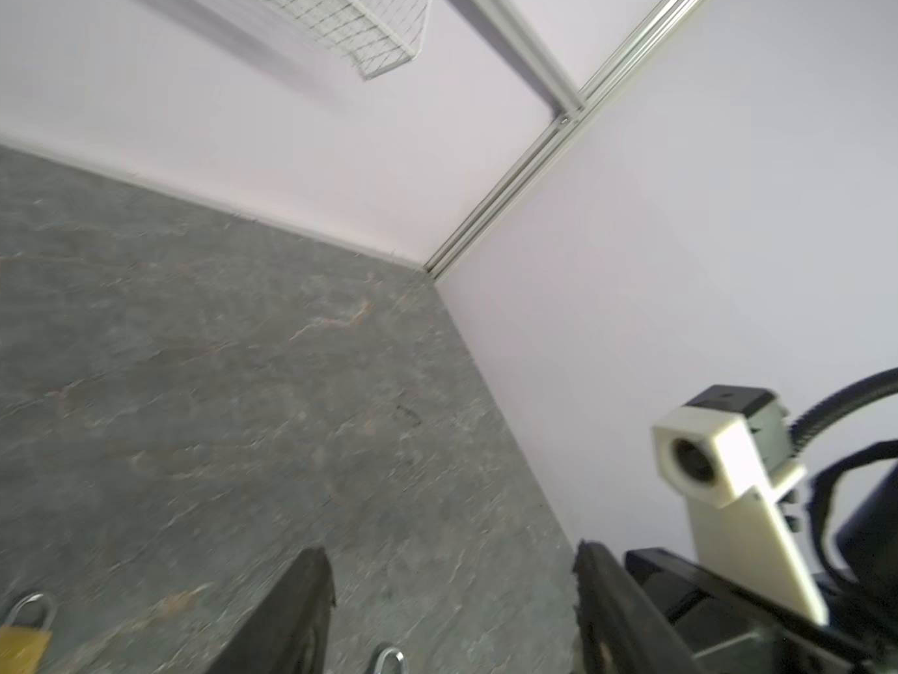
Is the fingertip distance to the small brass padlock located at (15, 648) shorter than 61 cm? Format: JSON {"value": true}
